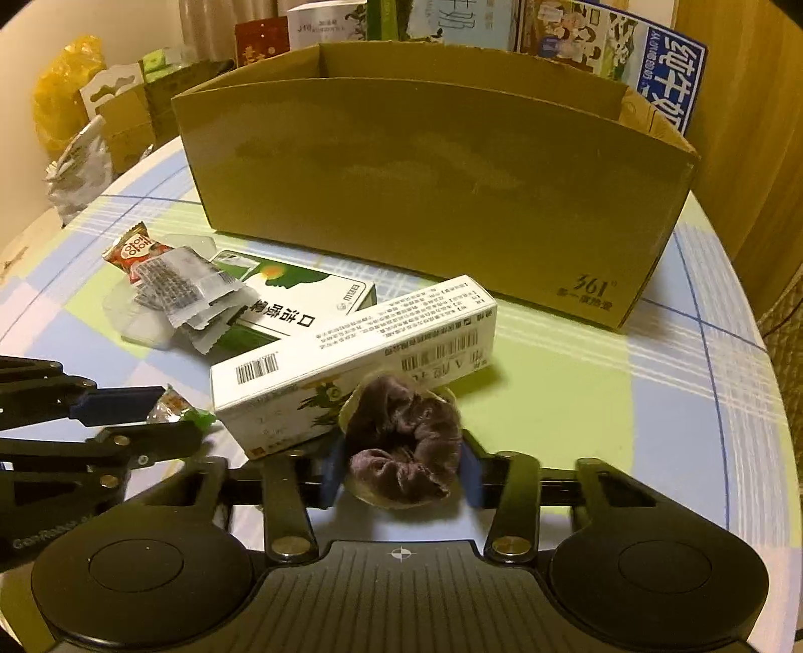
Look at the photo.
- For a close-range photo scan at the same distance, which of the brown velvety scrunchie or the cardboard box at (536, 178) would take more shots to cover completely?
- The cardboard box
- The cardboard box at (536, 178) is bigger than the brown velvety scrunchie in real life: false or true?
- True
